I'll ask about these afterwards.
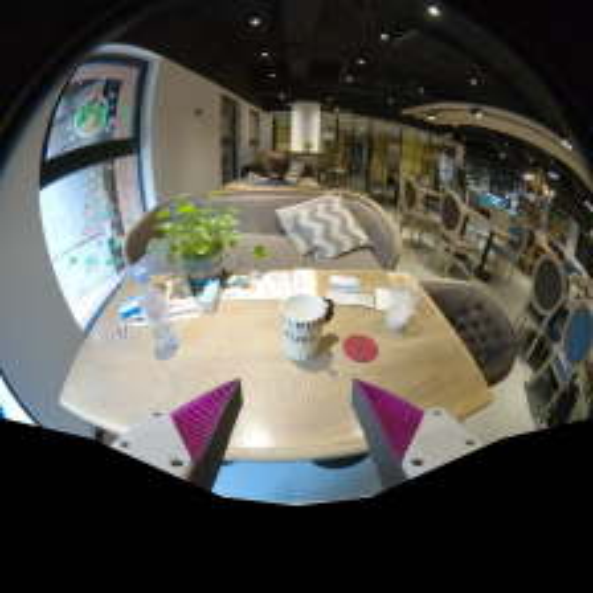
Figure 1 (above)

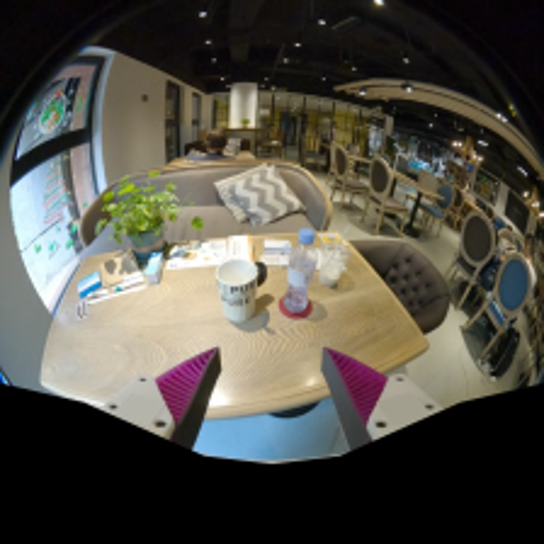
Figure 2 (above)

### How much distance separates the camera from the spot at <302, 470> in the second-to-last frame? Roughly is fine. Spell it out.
thirty-three inches

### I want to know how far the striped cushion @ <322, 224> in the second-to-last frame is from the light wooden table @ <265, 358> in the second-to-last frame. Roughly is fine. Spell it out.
forty-four inches

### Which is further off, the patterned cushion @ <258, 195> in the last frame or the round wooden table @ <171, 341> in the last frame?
the patterned cushion

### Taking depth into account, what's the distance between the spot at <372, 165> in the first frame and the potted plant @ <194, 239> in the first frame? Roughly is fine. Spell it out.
two hundred fifty-two inches

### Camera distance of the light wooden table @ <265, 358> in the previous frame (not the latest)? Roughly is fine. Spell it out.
twenty inches

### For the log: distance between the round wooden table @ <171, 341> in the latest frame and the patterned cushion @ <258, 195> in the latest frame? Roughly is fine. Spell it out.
forty-six inches

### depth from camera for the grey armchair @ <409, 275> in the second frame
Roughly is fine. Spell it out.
thirty-seven inches

